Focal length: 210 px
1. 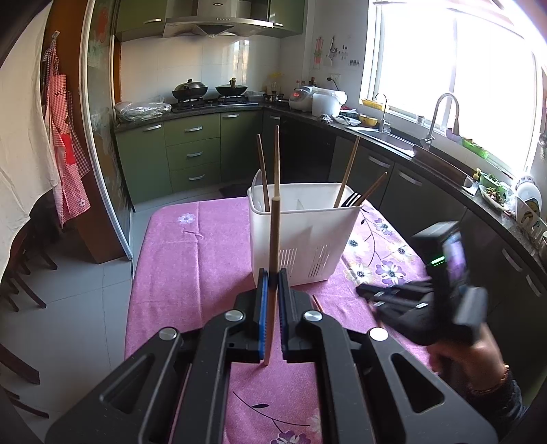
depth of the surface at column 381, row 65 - 1187 millimetres
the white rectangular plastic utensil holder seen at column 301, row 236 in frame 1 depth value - 258 millimetres
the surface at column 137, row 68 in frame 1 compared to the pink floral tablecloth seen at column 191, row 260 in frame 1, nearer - the pink floral tablecloth seen at column 191, row 260 in frame 1
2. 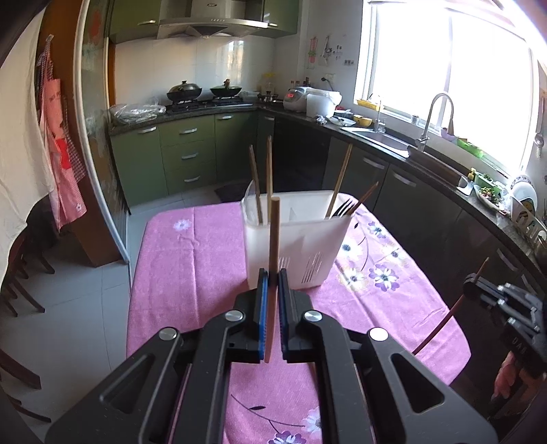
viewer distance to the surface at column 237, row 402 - 196 millimetres
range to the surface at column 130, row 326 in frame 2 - 254 millimetres
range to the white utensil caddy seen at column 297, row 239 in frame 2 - 260 millimetres
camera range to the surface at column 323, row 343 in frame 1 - 64 millimetres
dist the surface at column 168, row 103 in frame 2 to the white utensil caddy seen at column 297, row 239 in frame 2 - 2069 millimetres
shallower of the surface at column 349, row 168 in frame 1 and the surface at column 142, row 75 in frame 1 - the surface at column 349, row 168 in frame 1
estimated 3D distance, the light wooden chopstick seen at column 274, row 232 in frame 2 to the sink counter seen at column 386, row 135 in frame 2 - 1463 millimetres
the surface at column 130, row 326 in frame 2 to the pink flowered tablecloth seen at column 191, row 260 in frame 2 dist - 179 millimetres
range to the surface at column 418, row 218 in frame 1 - 782 millimetres
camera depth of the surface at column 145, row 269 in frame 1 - 333 millimetres
